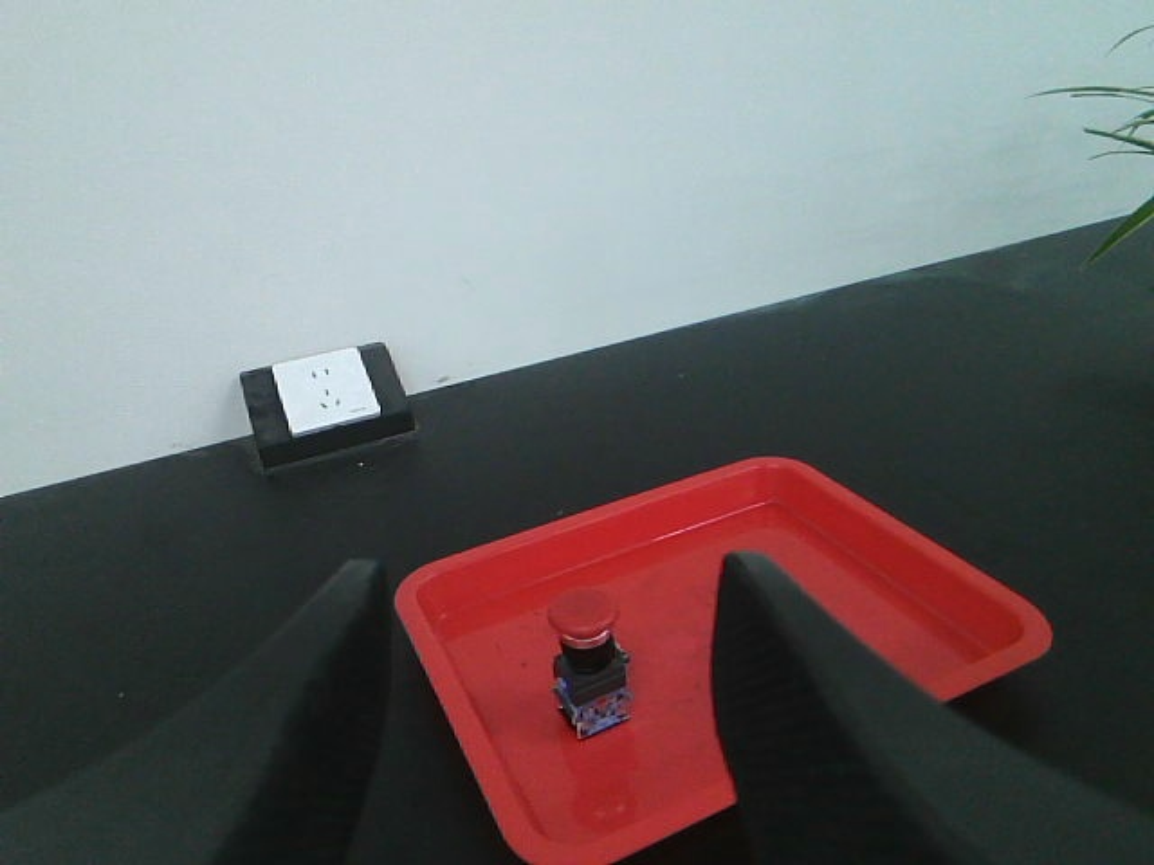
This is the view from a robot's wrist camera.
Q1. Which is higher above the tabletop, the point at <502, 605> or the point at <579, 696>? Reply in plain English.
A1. Of the point at <502, 605> and the point at <579, 696>, the point at <579, 696> is higher.

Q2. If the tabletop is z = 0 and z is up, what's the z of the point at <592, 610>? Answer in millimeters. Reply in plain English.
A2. Measured up from the tabletop, the point at <592, 610> is at 79 mm.

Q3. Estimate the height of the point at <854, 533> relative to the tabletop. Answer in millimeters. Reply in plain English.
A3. Measured up from the tabletop, the point at <854, 533> is at 17 mm.

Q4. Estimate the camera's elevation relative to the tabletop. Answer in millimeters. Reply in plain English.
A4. The camera is 381 mm above the tabletop.

